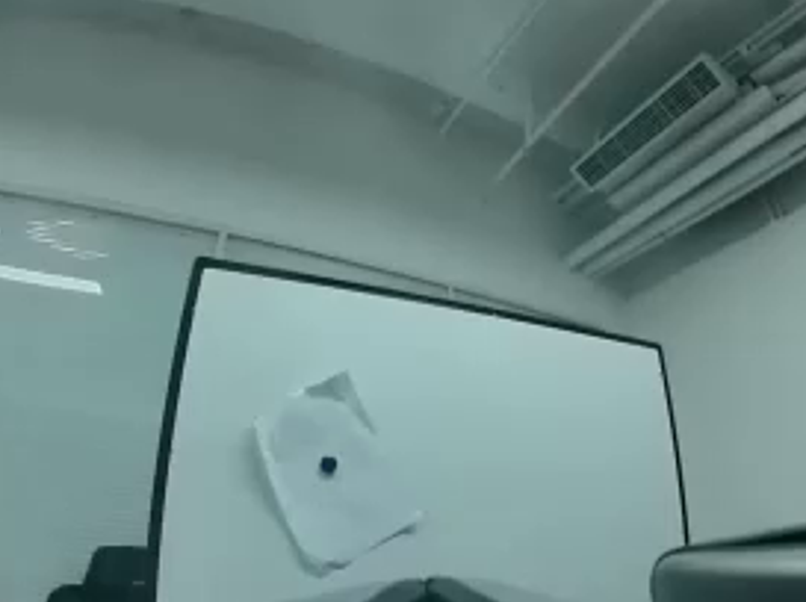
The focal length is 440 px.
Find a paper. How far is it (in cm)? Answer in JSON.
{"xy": [341, 497], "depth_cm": 73.2}
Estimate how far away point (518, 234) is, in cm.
261.3
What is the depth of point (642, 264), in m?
2.853
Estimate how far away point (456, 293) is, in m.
2.233
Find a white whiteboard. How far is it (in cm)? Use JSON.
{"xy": [529, 444], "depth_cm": 91.6}
